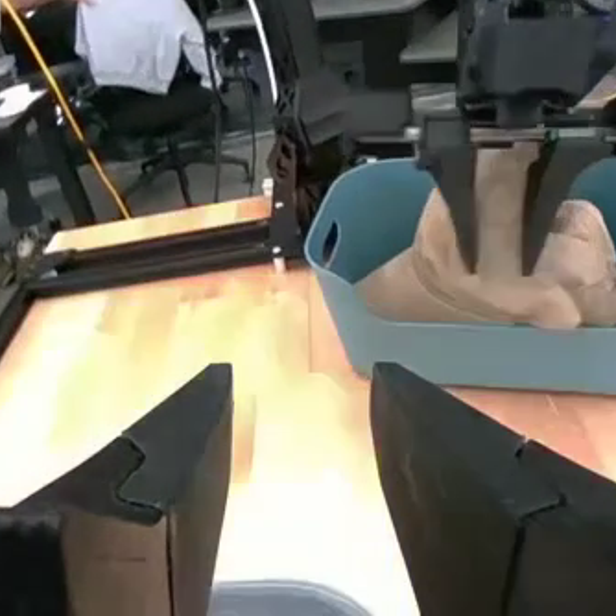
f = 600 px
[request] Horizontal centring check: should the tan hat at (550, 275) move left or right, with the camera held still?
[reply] left
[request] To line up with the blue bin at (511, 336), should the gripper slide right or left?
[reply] right
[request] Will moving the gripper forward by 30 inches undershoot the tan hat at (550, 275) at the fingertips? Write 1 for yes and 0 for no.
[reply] 0
